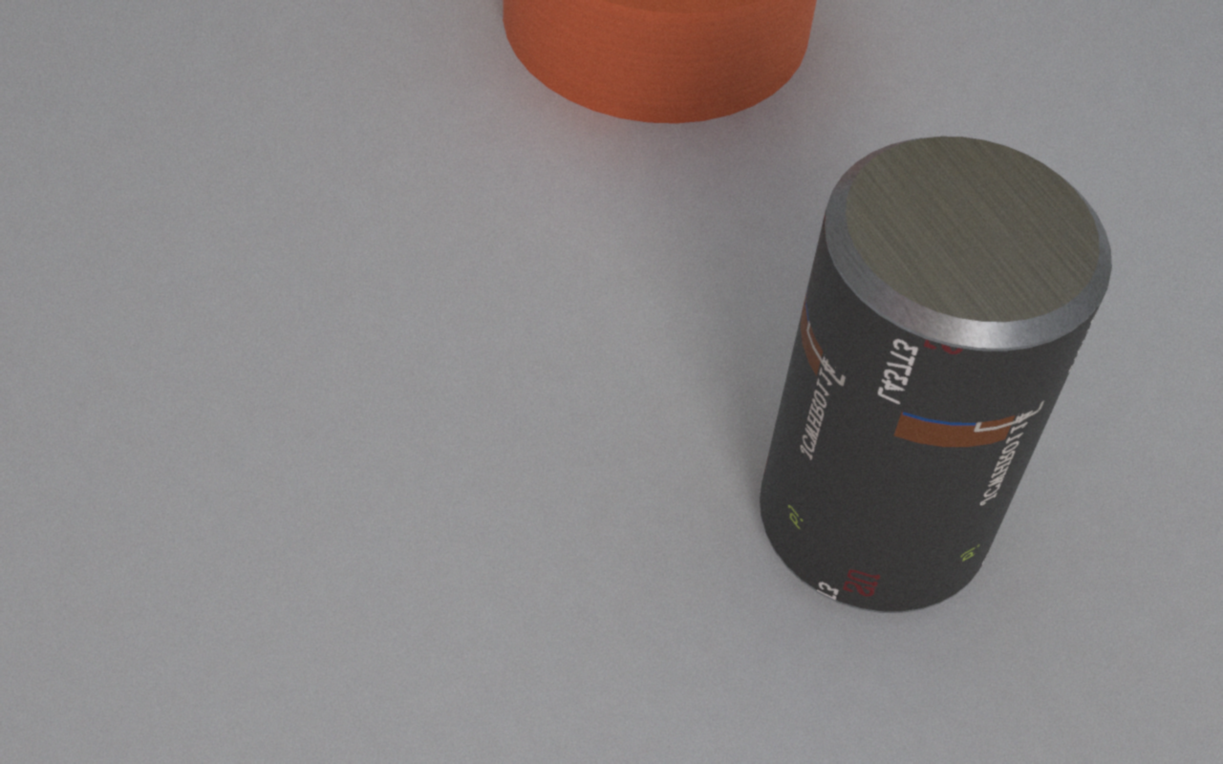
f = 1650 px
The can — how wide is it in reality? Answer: The can is roughly 64mm across.
